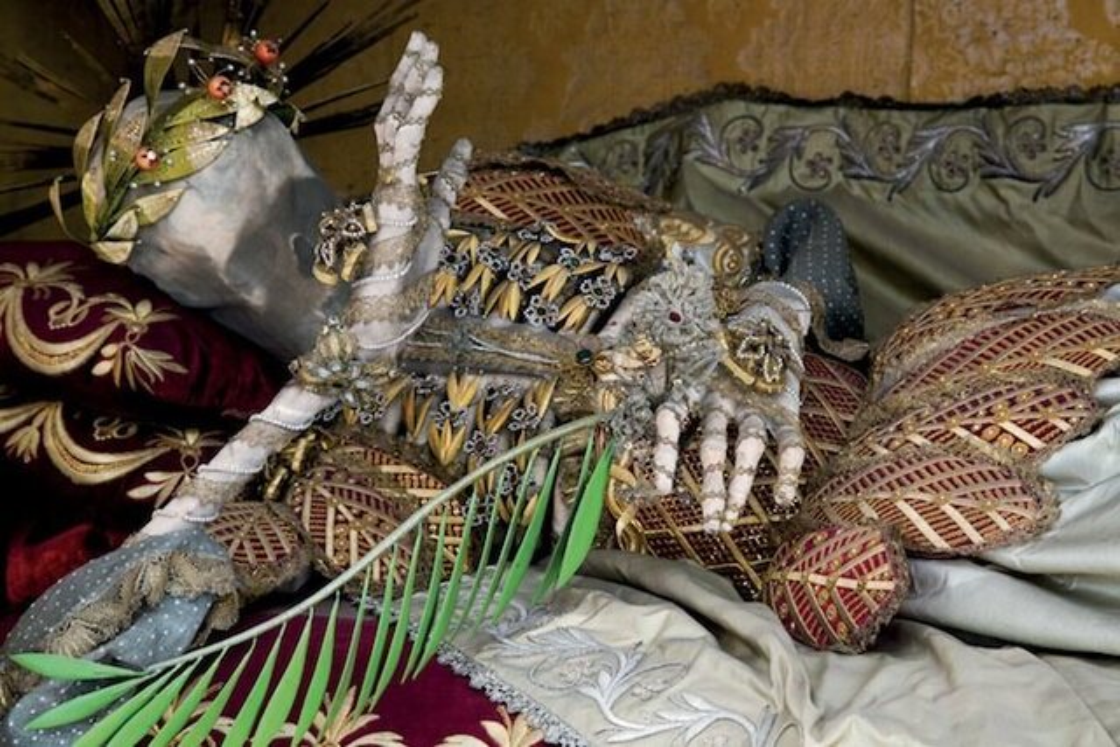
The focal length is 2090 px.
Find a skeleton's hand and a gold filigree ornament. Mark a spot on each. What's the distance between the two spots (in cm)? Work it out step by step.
Skeleton's hand: pixel (406, 207), depth ~ 138.3 cm
Gold filigree ornament: pixel (163, 139), depth ~ 143.2 cm
Offset across the image ~ 17.8 cm
Depth offset = 143.2 - 138.3 = 4.9 cm
Total distance = sqrt(offset across the image**2 + depth offset**2) = sqrt(17.8**2 + 4.9**2) = 18.5 cm
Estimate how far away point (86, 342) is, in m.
1.49
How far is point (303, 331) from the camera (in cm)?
152.1
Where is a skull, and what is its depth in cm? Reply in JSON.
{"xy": [245, 240], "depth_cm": 147.4}
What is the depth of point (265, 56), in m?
1.45
